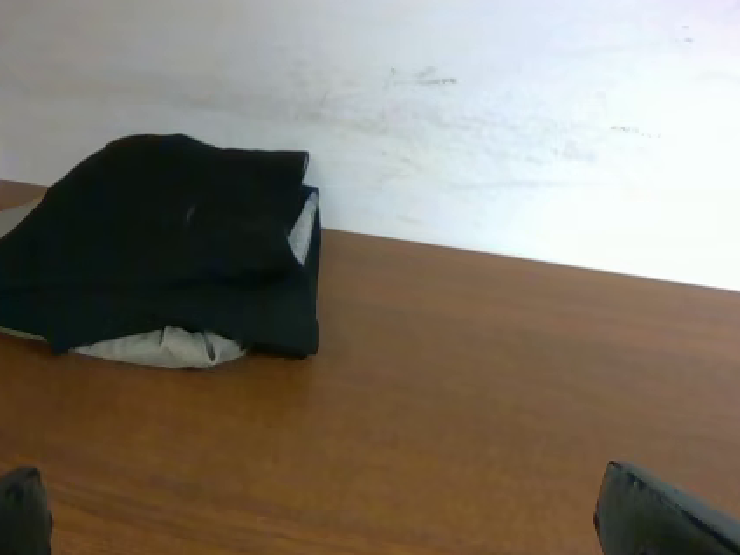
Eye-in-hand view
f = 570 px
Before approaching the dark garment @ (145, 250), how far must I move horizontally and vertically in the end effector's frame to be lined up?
You'd move 14.6 cm to the left and 9.5 cm down.
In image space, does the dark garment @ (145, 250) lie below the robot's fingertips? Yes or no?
No.
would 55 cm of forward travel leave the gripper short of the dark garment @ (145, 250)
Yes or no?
No.
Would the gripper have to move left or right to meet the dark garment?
Pretty sure it's left.
